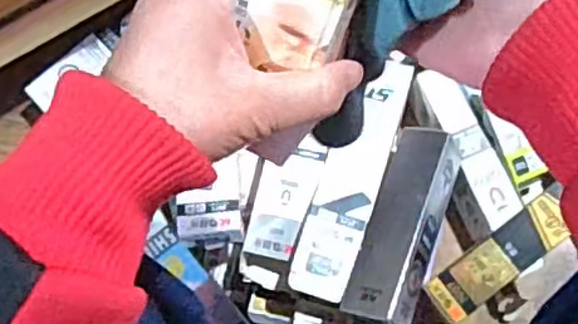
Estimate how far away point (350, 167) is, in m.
0.65
